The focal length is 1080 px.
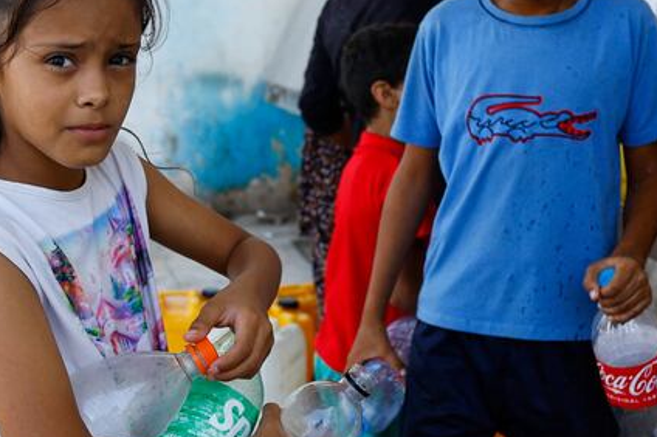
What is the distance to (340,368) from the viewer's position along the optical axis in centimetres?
251

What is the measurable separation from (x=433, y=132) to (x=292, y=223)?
5267mm

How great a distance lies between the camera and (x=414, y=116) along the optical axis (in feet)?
7.11

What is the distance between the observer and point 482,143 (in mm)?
2044

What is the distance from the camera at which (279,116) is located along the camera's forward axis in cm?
756

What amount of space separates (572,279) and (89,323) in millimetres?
1024

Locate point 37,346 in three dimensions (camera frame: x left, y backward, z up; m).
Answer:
(0.32, -1.18, -0.14)

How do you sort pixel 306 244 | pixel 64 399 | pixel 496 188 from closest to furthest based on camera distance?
pixel 64 399
pixel 496 188
pixel 306 244

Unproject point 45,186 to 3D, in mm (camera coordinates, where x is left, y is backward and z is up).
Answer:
(371, -1394, 42)

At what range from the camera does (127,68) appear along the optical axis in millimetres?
1338

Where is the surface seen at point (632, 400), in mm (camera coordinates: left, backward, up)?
(-525, -1919, -316)

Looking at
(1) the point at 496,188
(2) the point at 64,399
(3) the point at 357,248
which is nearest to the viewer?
(2) the point at 64,399

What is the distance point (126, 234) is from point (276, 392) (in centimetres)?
187

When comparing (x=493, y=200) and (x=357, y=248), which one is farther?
(x=357, y=248)

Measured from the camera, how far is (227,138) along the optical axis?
24.6 ft

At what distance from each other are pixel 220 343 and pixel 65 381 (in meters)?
0.29

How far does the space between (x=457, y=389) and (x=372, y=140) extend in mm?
685

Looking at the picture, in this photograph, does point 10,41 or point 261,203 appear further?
point 261,203

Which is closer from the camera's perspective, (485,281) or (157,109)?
(485,281)

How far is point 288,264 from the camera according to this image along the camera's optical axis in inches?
247

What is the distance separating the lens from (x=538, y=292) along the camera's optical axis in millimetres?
2039

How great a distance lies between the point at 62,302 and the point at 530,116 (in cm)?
103

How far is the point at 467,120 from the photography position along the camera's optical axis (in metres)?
2.06
